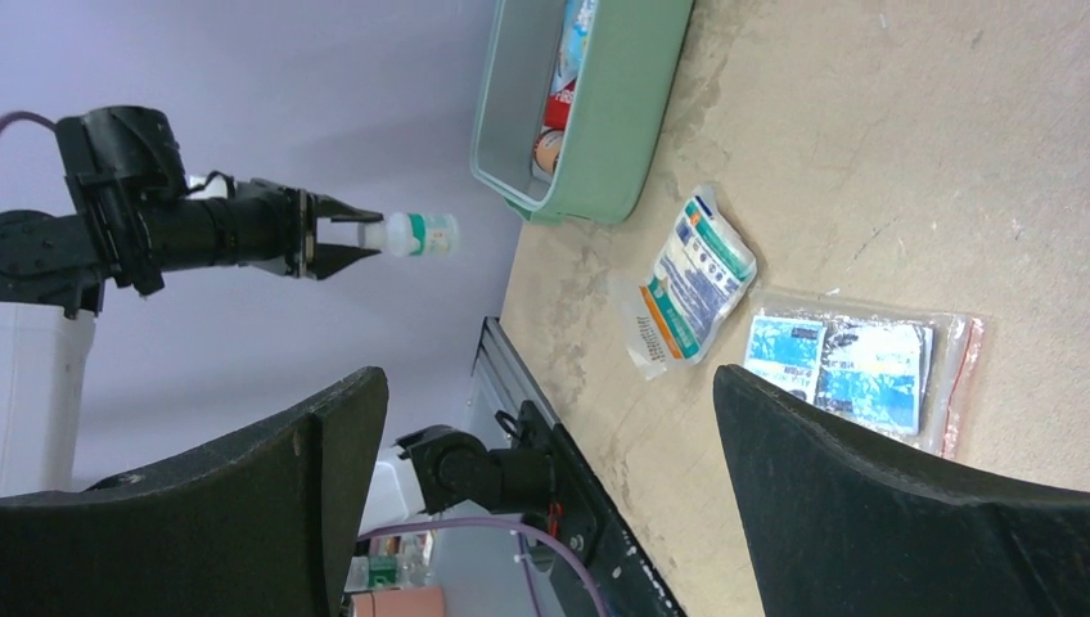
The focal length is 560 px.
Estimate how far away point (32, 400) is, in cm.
37.0
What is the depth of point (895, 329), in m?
0.261
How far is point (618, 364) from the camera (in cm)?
48.6
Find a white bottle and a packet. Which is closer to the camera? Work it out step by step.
White bottle: pixel (410, 234), depth ≈ 55.3 cm
Packet: pixel (675, 309), depth ≈ 41.0 cm
Depths: 41.0 < 55.3
Closer: packet
